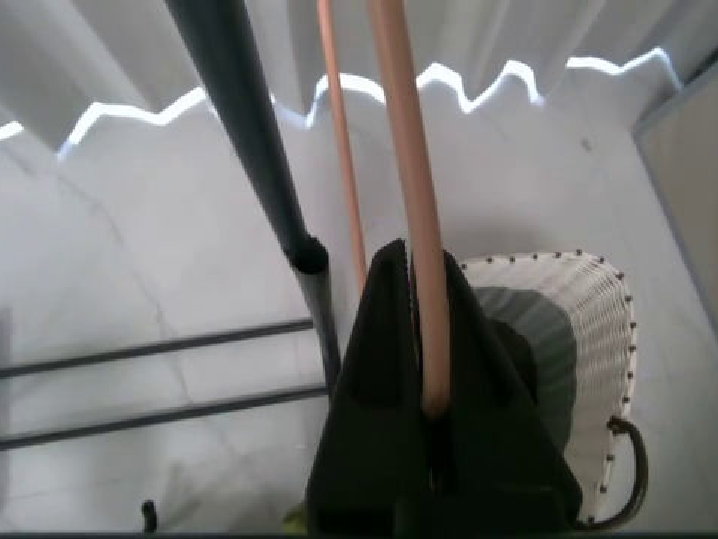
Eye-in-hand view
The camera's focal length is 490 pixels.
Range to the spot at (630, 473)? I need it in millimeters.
About 1028 millimeters
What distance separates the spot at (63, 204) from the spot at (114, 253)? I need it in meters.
About 0.174 meters
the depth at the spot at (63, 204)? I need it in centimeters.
About 112.5 centimeters
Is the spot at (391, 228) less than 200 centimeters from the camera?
Yes
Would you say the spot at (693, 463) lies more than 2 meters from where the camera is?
No
